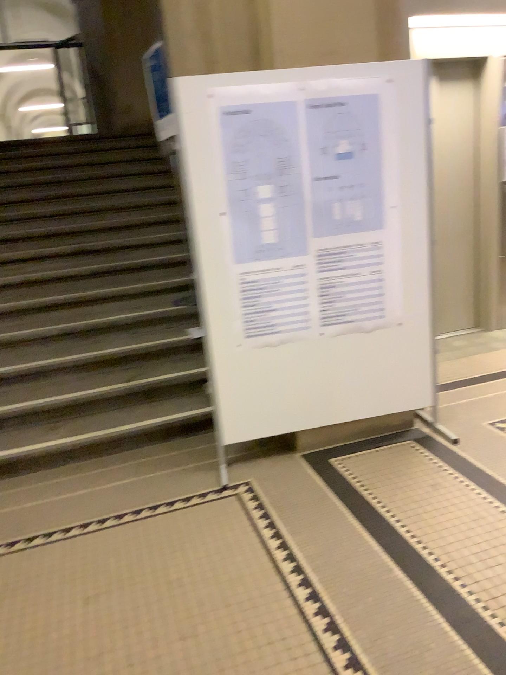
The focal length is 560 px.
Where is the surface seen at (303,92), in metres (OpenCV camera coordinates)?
(0.24, -1.12, 2.64)

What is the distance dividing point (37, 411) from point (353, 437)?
1.95 metres

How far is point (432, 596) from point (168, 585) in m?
0.96

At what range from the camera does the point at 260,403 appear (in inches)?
117

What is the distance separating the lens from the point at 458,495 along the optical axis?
249 centimetres

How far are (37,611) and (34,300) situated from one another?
266cm

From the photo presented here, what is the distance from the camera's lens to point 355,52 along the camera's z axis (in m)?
2.77

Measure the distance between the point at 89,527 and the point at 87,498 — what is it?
0.27 metres

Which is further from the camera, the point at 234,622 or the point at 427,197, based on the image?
the point at 427,197

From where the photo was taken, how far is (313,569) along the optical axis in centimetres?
213

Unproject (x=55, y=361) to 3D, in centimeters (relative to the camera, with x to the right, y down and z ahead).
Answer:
(-130, 21, 374)

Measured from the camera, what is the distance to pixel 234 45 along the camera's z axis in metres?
2.77

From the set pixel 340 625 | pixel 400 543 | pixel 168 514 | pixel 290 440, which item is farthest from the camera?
pixel 290 440

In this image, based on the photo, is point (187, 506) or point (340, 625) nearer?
point (340, 625)

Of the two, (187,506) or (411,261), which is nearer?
(187,506)

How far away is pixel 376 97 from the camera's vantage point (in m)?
2.71

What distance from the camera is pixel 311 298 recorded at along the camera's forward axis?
9.47 ft

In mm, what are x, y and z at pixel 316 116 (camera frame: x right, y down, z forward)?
(306, -1018, 2676)

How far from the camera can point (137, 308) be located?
4227 mm

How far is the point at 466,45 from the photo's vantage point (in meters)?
4.23

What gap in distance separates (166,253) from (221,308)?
215 centimetres

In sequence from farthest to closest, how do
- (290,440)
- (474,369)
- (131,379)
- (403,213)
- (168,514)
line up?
(474,369)
(131,379)
(290,440)
(403,213)
(168,514)

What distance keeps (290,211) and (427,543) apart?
1600 millimetres
